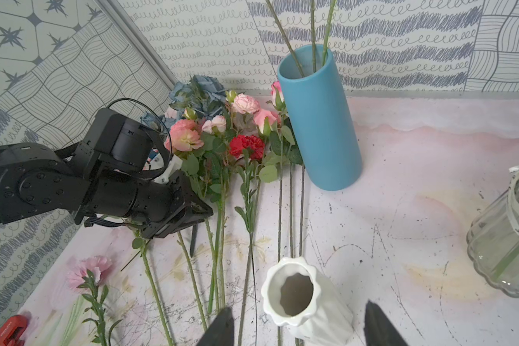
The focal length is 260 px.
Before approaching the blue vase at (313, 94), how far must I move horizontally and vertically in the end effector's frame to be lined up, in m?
Right by 0.018m; up by 0.025m.

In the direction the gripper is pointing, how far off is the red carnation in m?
Around 0.413m.

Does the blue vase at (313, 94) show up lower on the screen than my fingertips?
No.

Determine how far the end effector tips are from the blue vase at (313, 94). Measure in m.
Around 0.257m.

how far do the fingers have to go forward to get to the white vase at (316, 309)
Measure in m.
Around 0.072m.

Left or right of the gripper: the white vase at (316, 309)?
Right.

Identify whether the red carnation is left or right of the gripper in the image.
Left.

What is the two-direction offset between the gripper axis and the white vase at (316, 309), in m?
Right by 0.014m; down by 0.090m.

